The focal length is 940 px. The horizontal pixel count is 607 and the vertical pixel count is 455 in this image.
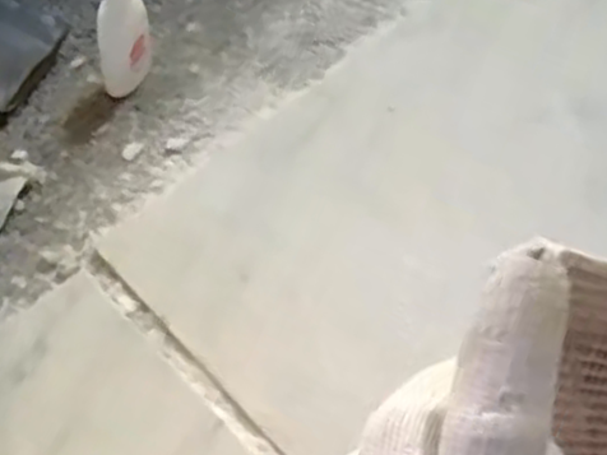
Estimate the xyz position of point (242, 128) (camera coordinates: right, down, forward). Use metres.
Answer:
(-0.036, -0.059, 0.556)

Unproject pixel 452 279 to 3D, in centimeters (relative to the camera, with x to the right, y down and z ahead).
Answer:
(7.7, 2.7, 50.4)

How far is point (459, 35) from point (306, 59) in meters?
0.094

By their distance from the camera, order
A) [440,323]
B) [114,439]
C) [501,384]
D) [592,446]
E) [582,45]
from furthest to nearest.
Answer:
[582,45], [440,323], [114,439], [592,446], [501,384]

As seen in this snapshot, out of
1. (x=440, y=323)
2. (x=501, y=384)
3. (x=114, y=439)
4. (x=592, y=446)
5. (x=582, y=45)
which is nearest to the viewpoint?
(x=501, y=384)

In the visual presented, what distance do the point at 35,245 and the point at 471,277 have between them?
23.5 cm

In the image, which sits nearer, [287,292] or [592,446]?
[592,446]

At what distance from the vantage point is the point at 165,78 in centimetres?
57.4

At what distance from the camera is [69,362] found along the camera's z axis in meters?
0.461

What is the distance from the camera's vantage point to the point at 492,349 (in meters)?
0.229

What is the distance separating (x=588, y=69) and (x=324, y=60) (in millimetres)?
157

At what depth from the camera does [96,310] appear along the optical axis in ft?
1.581

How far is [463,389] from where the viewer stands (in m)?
0.230

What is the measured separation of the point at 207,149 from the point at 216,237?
0.205ft

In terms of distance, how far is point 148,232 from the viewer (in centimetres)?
51.1

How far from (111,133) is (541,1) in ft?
0.937

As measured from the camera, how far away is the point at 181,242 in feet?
1.666

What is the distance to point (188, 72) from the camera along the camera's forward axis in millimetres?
579

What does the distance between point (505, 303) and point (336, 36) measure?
392mm

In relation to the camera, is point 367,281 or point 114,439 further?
point 367,281

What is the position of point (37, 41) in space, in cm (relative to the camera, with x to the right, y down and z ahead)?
(-16.3, -11.4, 55.8)

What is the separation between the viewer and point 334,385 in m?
0.468
